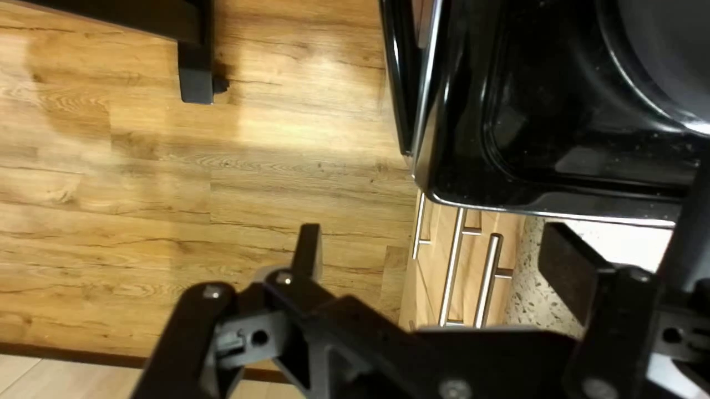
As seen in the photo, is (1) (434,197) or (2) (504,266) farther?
(2) (504,266)

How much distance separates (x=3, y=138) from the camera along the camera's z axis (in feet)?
3.695

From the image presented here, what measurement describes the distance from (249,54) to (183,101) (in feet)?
0.675

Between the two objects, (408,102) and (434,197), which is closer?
(434,197)

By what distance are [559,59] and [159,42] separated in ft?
3.620

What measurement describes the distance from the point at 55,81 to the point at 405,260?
1071mm

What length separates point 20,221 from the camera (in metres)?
1.188

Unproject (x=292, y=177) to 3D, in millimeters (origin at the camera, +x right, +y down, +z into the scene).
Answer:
(-183, -64, 1137)

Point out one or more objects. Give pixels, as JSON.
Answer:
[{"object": "blurred dark bar", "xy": [689, 224]}]

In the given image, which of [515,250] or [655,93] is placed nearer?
[655,93]

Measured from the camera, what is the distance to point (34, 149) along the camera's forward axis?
1132 millimetres

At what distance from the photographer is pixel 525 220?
0.299m

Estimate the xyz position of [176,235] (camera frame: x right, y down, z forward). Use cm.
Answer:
(-53.0, 10.2, 119.0)

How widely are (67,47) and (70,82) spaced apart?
3.52 inches

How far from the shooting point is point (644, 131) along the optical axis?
0.675 feet

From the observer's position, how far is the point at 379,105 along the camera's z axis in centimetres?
107.9

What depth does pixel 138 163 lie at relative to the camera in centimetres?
113.6

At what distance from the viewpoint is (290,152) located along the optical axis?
1.118m
